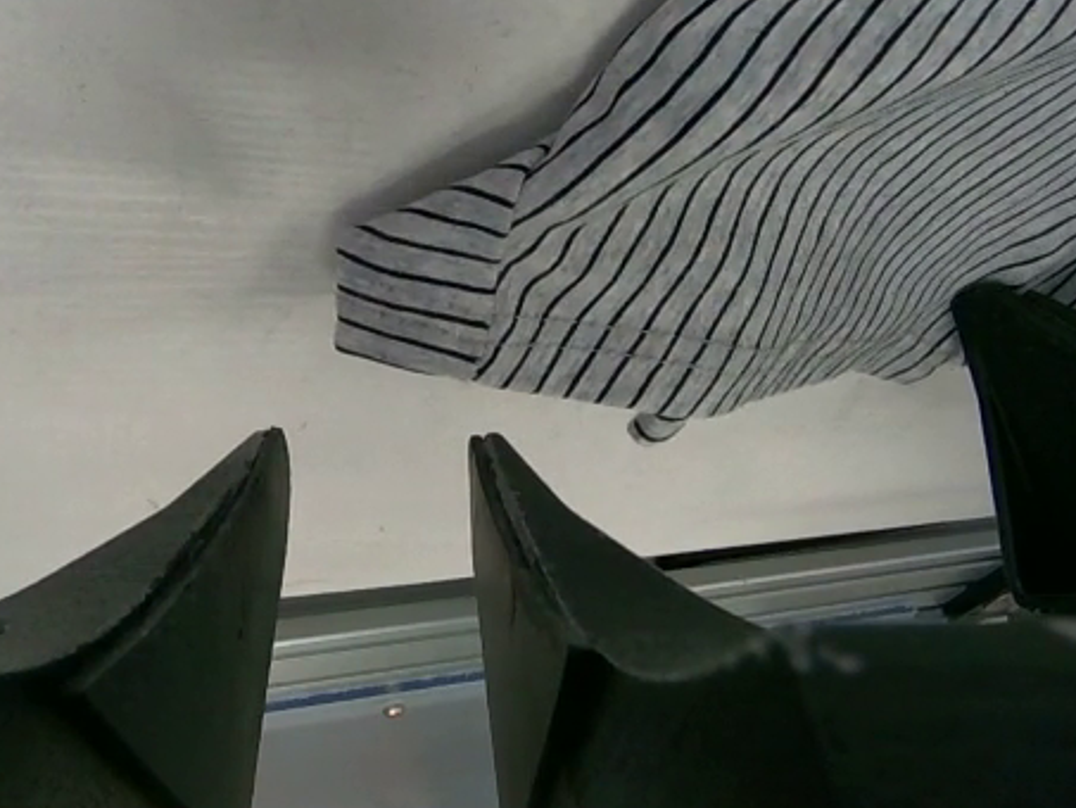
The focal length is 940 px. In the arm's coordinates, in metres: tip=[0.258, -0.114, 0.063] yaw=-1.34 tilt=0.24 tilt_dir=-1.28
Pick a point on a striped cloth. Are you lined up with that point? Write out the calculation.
Striped cloth: pixel (906, 98)
Spot straight below the gripper: (328, 226)
Error right in the image ≈ 0.116 m
Error up in the image ≈ 0.015 m
Image right, in the arm's axes = (cos(yaw), sin(yaw)) = (cos(-1.34), sin(-1.34)) = (0.229, -0.973)
Image up, in the arm's axes = (-sin(yaw), cos(yaw)) = (0.973, 0.229)
Move = error right * image right + error up * image up = 0.116 * (0.229, -0.973) + 0.015 * (0.973, 0.229) = (0.041, -0.109) m
Goal = tip + move = (0.258, -0.114) + (0.041, -0.109) = (0.299, -0.223) m
Distance to move = sqrt(0.041^2 + (-0.109)^2) = 0.116 m
Lined up (within 0.02 m)? 0.116 >= 0.02, so no
